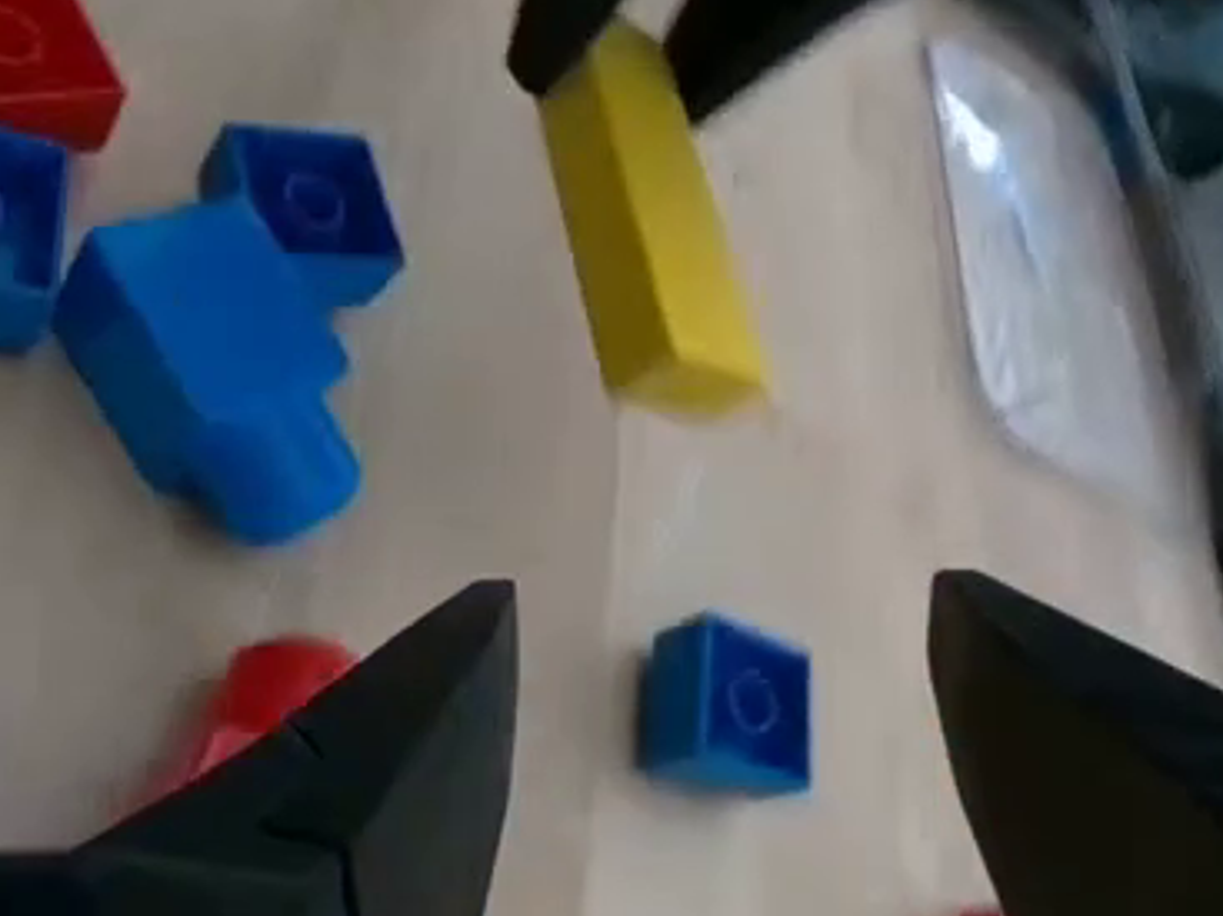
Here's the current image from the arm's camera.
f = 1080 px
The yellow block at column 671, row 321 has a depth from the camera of 15.9 cm.
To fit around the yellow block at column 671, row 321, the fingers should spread 2.6 cm.
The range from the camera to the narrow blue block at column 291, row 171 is 21.8 cm.
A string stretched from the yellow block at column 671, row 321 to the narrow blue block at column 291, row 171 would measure 10.1 cm.
